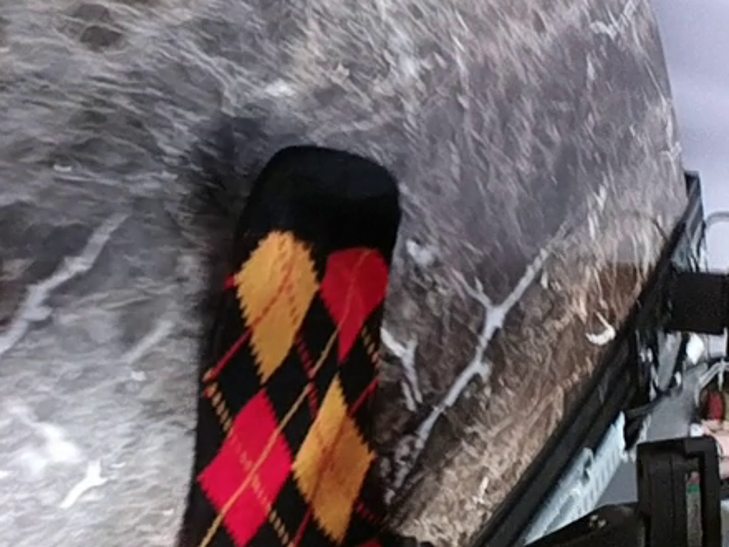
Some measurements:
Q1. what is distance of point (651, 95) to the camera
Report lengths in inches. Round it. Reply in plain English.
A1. The depth is 19 in.

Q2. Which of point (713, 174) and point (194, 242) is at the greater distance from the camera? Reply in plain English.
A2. The more distant is point (713, 174).

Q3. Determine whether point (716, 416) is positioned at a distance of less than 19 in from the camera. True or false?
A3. false

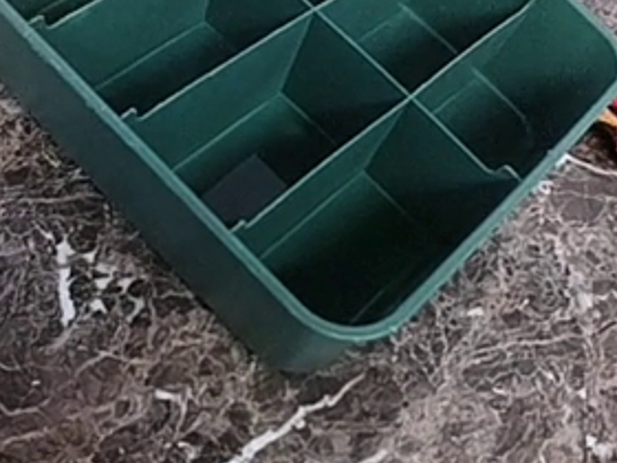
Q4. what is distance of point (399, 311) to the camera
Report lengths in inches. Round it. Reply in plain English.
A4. The depth is 10 in.

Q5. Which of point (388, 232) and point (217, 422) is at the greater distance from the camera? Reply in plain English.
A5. The more distant is point (388, 232).

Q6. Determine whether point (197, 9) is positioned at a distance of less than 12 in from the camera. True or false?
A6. false

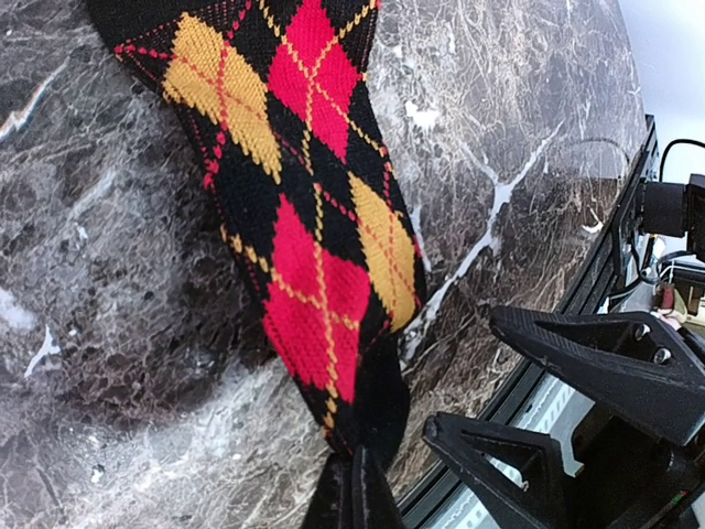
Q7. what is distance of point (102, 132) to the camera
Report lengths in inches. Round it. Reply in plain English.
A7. The depth is 3 in.

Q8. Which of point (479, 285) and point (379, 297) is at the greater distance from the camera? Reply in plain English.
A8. The more distant is point (479, 285).

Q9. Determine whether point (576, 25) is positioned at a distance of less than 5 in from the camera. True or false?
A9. false

